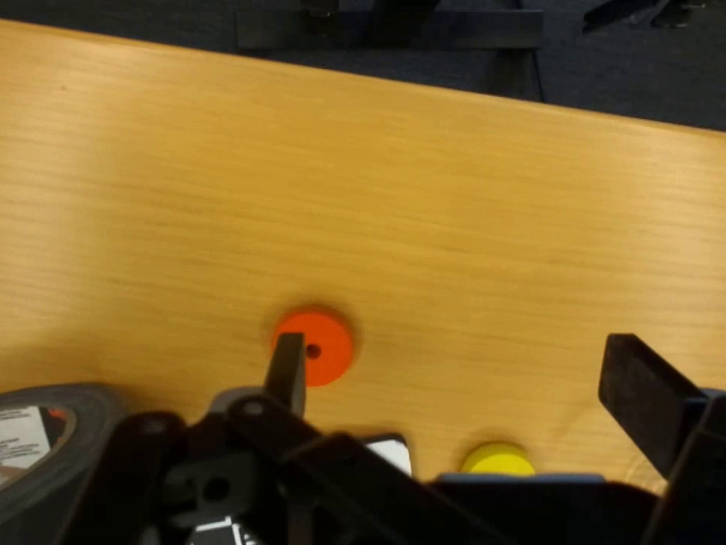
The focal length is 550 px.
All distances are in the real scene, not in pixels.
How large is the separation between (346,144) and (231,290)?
0.273ft

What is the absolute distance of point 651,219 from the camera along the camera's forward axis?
9.76 inches

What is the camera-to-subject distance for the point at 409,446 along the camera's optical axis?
10.67 inches

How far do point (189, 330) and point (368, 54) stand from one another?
89.4cm

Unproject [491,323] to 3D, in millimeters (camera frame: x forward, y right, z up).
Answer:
(258, 60, -24)

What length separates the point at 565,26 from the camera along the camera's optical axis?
1.045 meters

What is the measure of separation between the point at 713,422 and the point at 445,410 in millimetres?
165

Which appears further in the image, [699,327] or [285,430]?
[699,327]

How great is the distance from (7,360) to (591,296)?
10.68 inches

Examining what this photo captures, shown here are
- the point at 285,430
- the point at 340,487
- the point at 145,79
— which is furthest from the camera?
the point at 145,79

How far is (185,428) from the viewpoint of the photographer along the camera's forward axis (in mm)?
108

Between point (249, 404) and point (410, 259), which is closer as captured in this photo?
point (249, 404)

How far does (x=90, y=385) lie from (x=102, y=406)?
0.099ft

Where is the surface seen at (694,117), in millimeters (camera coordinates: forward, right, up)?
(1106, 650, 303)

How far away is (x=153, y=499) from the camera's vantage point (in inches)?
3.44

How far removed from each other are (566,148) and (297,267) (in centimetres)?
12.7

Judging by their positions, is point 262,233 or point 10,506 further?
point 262,233

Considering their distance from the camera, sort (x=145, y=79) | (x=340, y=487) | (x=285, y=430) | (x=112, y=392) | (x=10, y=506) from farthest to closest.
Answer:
(x=112, y=392) > (x=145, y=79) > (x=10, y=506) > (x=285, y=430) > (x=340, y=487)

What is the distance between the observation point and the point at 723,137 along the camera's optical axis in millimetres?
240

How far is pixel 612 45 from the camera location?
41.72 inches

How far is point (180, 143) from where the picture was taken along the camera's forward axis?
0.765ft

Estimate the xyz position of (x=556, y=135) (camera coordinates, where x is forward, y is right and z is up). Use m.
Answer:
(0.237, 0.082, 0.058)

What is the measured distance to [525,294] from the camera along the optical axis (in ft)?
0.836
